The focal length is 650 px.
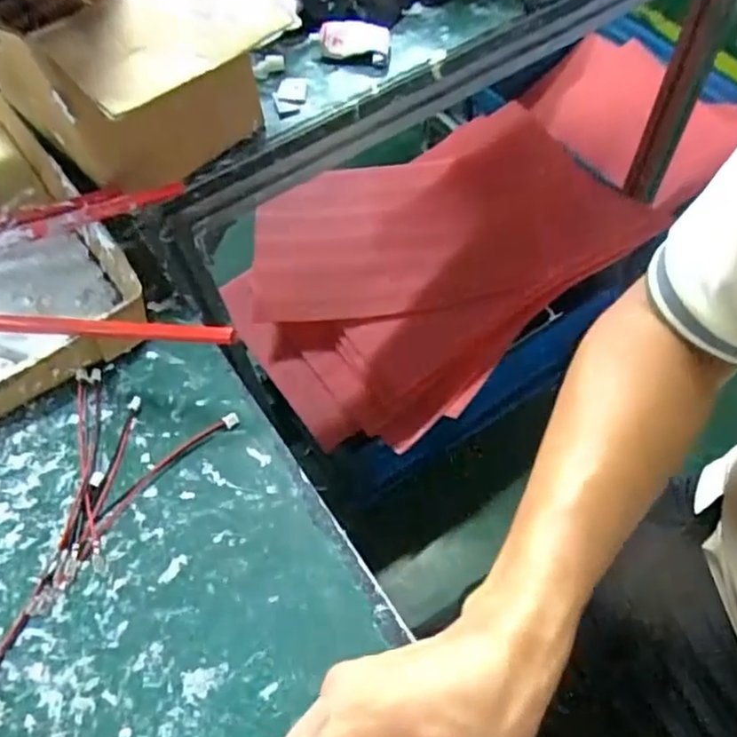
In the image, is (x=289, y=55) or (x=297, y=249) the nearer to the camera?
(x=289, y=55)

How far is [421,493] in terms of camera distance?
1129mm

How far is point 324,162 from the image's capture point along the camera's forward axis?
0.60 m

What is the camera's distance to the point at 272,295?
1033mm

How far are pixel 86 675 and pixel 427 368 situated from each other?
662mm

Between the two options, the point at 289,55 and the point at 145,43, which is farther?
the point at 289,55

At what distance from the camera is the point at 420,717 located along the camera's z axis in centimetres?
23.3

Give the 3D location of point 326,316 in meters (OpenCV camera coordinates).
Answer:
(-0.066, -0.080, 1.023)

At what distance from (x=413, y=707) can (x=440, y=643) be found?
0.04m

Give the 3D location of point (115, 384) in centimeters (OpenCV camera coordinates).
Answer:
(-16.6, 1.1, 43.0)

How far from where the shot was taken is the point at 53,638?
13.55 inches

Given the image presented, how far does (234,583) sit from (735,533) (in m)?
0.33

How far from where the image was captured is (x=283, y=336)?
1.01m

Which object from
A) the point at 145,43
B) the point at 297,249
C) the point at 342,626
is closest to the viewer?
the point at 342,626

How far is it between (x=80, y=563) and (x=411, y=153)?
3.202ft

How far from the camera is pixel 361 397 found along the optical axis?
95.6cm

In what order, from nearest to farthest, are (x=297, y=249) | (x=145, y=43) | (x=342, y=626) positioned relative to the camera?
(x=342, y=626) → (x=145, y=43) → (x=297, y=249)

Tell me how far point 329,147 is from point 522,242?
1.773ft

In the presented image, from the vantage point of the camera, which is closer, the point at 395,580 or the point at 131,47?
the point at 131,47

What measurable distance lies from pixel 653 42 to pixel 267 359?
1047 mm

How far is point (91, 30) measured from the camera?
1.293ft

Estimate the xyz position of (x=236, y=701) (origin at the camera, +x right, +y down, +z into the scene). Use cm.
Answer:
(-6.8, 17.1, 32.5)

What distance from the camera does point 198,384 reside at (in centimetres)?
42.8
